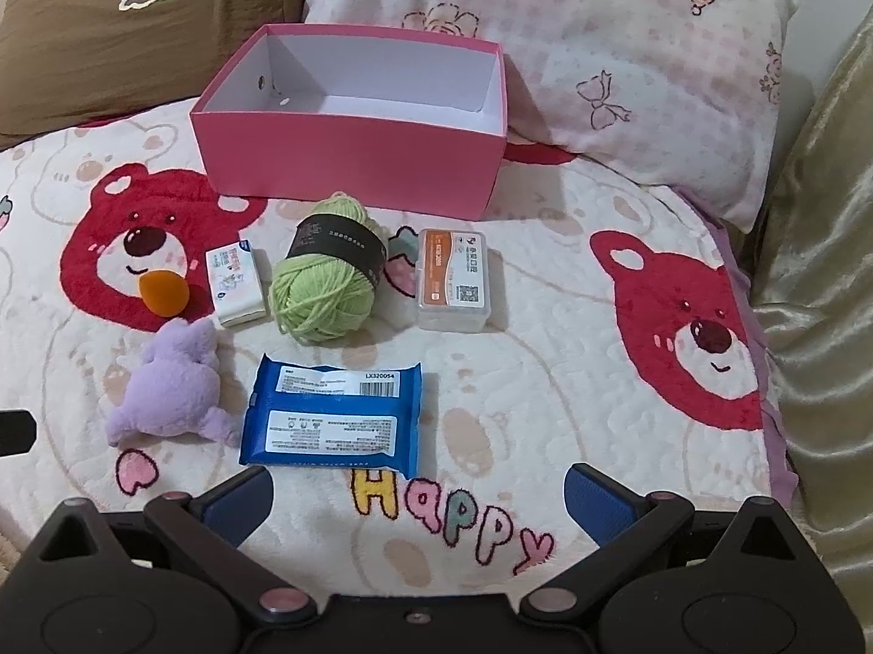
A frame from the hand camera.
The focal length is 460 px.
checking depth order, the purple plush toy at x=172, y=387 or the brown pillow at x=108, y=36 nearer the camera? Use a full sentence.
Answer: Looking at the purple plush toy at x=172, y=387 and the brown pillow at x=108, y=36, what sits nearer the lens is the purple plush toy.
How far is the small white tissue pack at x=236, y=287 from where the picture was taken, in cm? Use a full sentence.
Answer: The small white tissue pack at x=236, y=287 is at a depth of 35.4 cm.
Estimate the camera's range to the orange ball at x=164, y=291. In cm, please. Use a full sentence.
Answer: Along the camera's viewing axis, the orange ball at x=164, y=291 is 33.5 cm out.
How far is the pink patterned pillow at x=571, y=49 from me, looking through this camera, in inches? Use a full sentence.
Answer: From the lens, the pink patterned pillow at x=571, y=49 is about 16.3 in away.
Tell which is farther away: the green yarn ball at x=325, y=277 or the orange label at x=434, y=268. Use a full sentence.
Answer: Out of the green yarn ball at x=325, y=277 and the orange label at x=434, y=268, the one further from the camera is the orange label.
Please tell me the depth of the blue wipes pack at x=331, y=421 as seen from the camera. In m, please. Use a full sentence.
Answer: The blue wipes pack at x=331, y=421 appears at a camera distance of 0.303 m.
